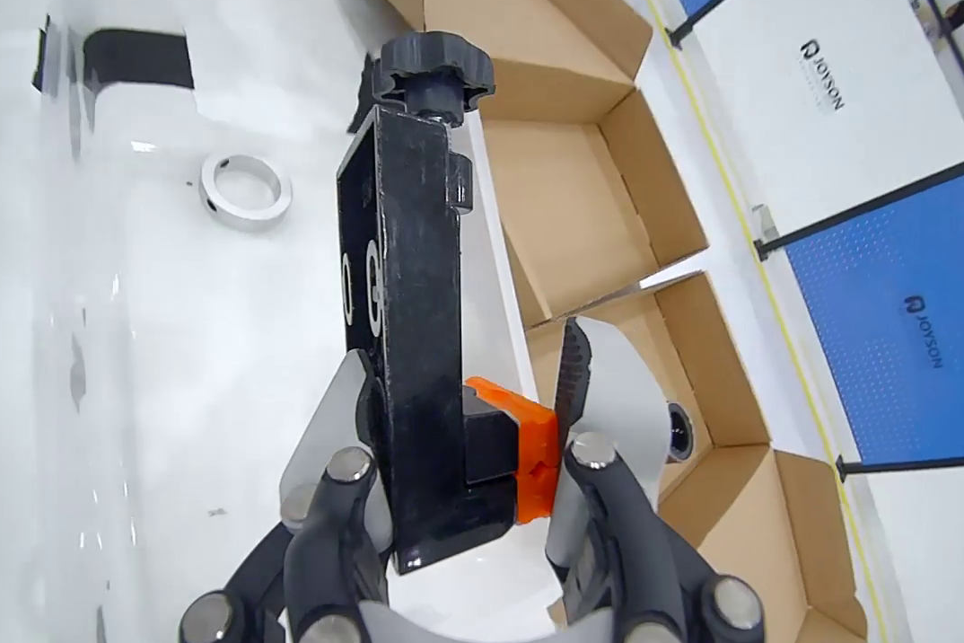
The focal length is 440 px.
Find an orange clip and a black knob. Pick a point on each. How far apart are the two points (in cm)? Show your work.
Orange clip: at (537, 478), depth ≈ 11.7 cm
Black knob: at (436, 73), depth ≈ 10.3 cm
Offset across the image ≈ 10.4 cm
Depth offset = 11.7 - 10.3 = 1.4 cm
Total distance = √(offset across the image² + depth offset²) = √(10.4² + 1.4²) = 10.5 cm
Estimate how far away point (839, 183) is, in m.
2.215
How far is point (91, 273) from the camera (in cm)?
21.0
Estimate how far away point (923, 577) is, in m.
2.419
